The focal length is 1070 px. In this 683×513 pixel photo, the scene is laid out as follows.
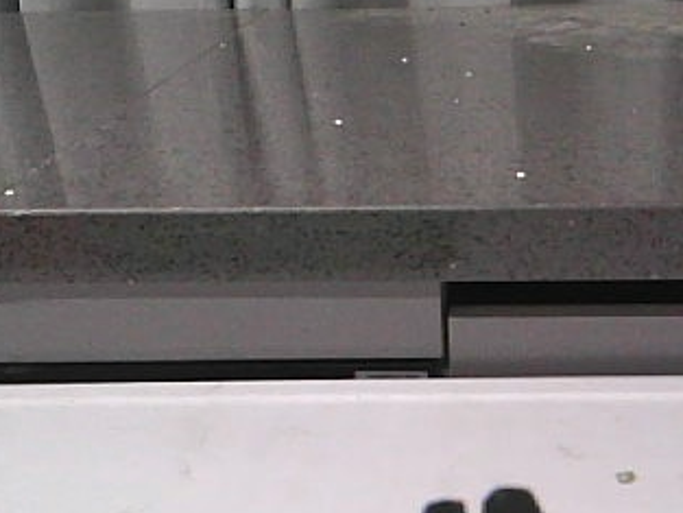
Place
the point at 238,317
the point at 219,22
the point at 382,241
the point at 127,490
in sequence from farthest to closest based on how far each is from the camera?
the point at 219,22
the point at 238,317
the point at 382,241
the point at 127,490

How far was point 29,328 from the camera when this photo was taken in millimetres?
595

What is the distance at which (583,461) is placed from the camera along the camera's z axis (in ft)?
1.58

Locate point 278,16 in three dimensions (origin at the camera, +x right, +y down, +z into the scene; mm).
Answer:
(-60, -232, 1065)

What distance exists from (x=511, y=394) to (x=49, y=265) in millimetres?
242

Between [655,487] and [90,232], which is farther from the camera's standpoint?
[90,232]

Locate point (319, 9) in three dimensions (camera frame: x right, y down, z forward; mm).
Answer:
(-21, -249, 1104)

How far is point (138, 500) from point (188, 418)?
0.07 metres

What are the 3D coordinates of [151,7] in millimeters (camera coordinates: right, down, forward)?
(-191, -253, 1139)

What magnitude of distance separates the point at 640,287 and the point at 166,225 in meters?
0.24

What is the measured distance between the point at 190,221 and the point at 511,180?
16.5cm

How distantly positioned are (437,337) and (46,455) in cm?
19.9

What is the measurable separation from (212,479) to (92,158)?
226 mm

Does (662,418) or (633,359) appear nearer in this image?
(662,418)

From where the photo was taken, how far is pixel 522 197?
532 mm

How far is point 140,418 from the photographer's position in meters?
0.55

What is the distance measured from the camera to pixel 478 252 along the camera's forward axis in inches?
20.81

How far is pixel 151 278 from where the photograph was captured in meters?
0.56

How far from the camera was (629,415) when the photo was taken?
516 millimetres

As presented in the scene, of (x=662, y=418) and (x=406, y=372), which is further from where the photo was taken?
(x=406, y=372)

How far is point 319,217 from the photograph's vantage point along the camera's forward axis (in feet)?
1.75

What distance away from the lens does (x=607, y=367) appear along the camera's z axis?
56.1 centimetres

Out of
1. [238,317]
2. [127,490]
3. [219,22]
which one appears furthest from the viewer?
[219,22]
